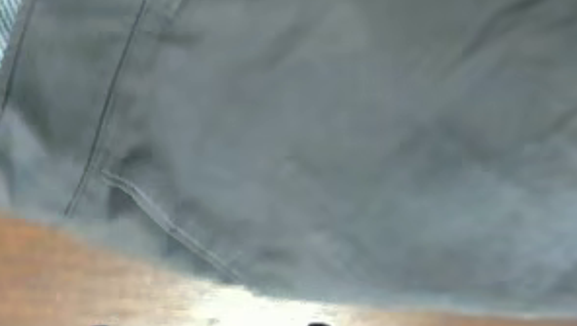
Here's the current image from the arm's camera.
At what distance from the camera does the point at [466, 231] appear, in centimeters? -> around 32.2 centimeters
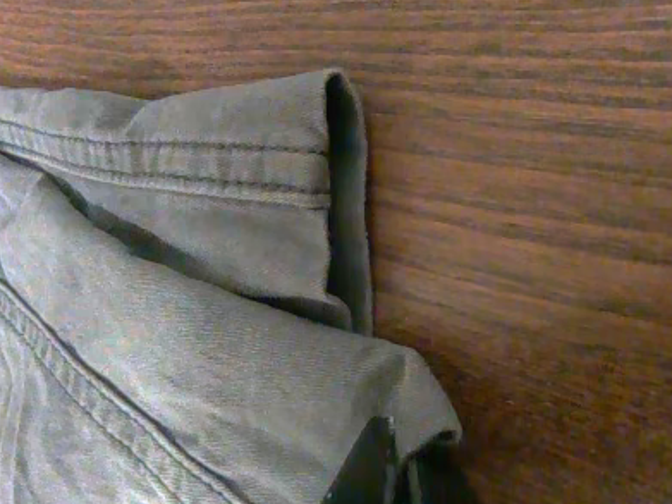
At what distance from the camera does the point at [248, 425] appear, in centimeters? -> around 12.5 centimeters
